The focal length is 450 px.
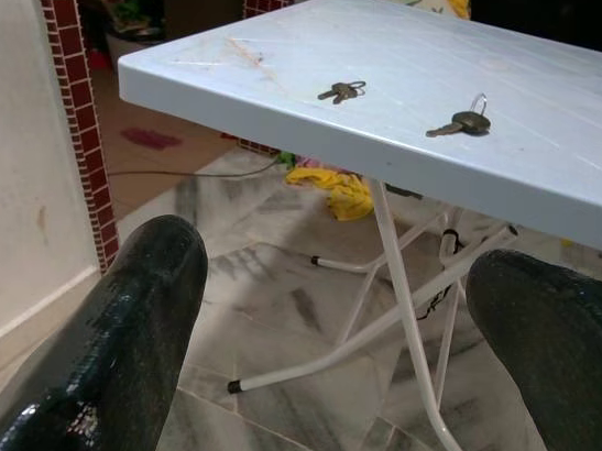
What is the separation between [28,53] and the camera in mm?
784

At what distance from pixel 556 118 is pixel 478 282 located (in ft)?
1.605

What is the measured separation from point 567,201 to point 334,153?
202 mm

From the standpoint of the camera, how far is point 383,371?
1.013 metres

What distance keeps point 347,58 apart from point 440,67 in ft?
0.444

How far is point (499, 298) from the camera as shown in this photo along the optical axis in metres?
0.091

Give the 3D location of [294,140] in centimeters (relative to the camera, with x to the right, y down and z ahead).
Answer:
(-0.7, -8.1, 42.6)

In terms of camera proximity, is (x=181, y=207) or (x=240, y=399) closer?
(x=240, y=399)

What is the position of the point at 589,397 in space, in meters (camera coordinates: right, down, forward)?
(0.044, 0.026, 0.065)

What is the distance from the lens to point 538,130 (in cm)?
45.7

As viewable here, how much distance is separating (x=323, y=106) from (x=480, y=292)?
364 mm

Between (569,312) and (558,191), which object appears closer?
(569,312)

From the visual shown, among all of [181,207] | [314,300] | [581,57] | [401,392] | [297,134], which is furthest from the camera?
[181,207]

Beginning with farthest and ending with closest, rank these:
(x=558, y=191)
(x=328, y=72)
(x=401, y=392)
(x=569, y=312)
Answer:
1. (x=401, y=392)
2. (x=328, y=72)
3. (x=558, y=191)
4. (x=569, y=312)

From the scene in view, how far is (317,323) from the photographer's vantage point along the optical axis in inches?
43.46

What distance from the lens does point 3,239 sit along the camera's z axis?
85.5 centimetres

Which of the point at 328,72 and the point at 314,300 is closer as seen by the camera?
the point at 328,72

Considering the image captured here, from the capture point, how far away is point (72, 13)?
80.3 cm

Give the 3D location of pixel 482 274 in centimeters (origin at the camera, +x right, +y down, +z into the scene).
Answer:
(4.1, 1.1, 9.8)

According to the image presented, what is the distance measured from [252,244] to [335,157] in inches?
36.92

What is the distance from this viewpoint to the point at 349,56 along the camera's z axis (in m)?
0.586

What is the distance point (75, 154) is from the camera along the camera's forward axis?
3.007 feet
